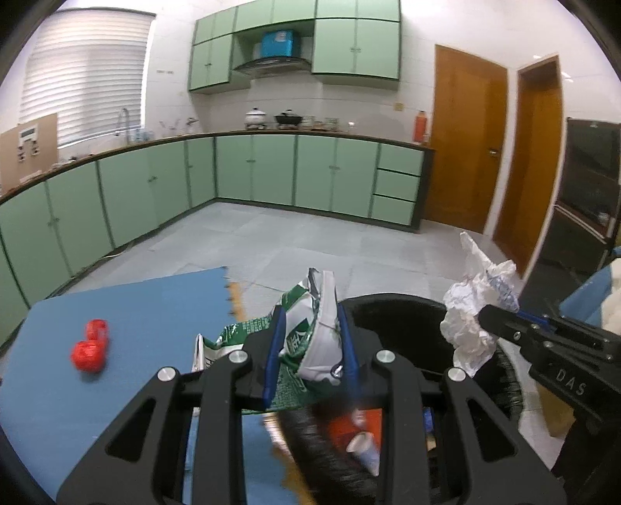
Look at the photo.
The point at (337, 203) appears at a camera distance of 2153 millimeters.
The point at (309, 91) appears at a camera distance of 2189 millimeters.
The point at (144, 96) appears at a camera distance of 1574 millimeters.
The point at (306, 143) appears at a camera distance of 1976 millimeters.
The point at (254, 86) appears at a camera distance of 2306 millimeters.
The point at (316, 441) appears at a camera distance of 178 millimeters.
